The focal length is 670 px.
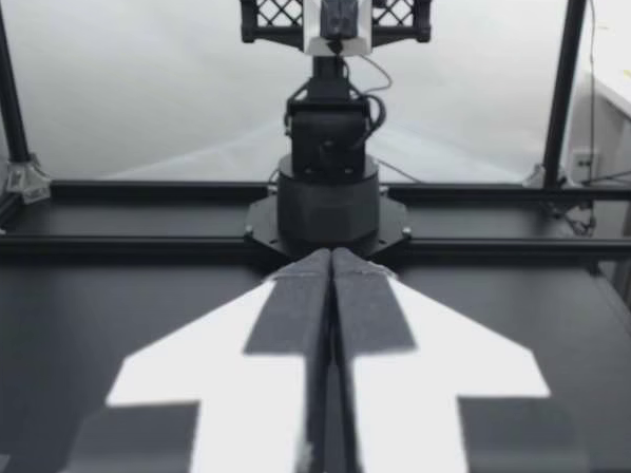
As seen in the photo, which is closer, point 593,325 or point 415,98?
point 593,325

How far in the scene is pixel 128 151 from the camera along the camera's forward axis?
1.00 m

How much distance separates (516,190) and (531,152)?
95mm

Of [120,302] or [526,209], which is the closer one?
[120,302]

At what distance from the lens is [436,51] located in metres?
0.92

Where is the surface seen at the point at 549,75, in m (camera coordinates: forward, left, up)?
(0.923, -0.325, 0.224)

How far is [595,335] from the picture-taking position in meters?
0.64

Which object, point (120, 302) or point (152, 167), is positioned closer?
point (120, 302)

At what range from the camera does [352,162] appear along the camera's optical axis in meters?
0.70

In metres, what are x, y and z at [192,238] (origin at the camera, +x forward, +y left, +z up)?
(0.800, 0.145, -0.002)

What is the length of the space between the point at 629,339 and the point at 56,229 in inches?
26.79

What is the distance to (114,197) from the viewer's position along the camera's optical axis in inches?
37.36

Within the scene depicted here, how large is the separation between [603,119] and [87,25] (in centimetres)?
76.7

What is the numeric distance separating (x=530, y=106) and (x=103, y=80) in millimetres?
602

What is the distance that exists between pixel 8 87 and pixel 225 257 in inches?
15.68

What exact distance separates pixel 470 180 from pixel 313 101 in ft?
1.38

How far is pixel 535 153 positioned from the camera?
97.5 centimetres

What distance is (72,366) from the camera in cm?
61.8

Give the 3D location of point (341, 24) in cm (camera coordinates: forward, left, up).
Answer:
(51.6, -2.0, 16.3)

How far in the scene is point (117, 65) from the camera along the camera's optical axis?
3.097ft

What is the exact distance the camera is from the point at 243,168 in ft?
3.30
